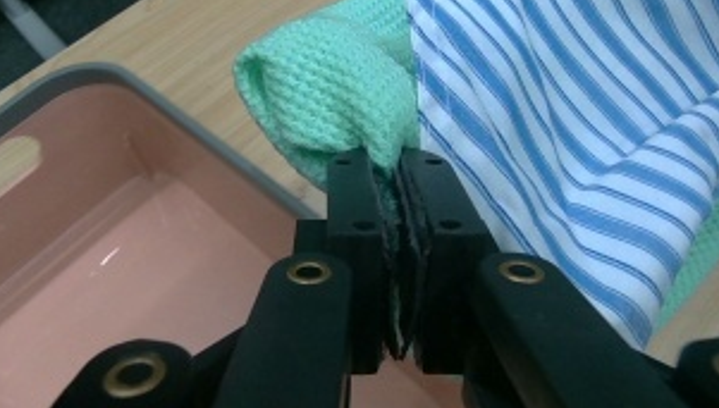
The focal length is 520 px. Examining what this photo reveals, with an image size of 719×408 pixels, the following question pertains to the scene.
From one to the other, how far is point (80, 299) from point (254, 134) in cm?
14.3

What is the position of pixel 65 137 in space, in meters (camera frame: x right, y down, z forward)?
(-0.159, -0.036, 0.275)

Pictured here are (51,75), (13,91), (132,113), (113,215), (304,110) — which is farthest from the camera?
(13,91)

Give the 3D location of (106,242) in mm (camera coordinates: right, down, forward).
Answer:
(-149, 23, 301)

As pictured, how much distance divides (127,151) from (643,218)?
278 millimetres

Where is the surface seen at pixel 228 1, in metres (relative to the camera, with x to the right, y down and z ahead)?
(-0.106, -0.164, 0.415)

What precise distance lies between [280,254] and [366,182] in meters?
0.175

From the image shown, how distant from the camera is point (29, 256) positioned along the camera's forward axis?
0.968 feet

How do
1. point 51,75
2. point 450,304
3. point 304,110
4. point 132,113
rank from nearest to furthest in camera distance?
point 450,304 < point 304,110 < point 51,75 < point 132,113

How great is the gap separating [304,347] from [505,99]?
89mm

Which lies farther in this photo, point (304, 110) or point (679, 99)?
point (679, 99)

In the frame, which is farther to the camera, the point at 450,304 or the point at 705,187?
the point at 705,187

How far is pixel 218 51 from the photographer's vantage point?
385mm

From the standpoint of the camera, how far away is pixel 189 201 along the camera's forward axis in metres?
0.311

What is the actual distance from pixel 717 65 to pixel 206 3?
1.229 ft

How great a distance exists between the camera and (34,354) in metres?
0.270

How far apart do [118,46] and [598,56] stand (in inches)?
14.73

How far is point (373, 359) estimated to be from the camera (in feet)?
0.282

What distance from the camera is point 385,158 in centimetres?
10.9

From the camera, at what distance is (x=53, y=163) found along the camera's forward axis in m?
0.278

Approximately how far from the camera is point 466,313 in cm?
8.2

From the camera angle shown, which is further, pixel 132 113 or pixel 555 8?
pixel 132 113

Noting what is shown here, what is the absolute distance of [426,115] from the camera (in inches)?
4.49
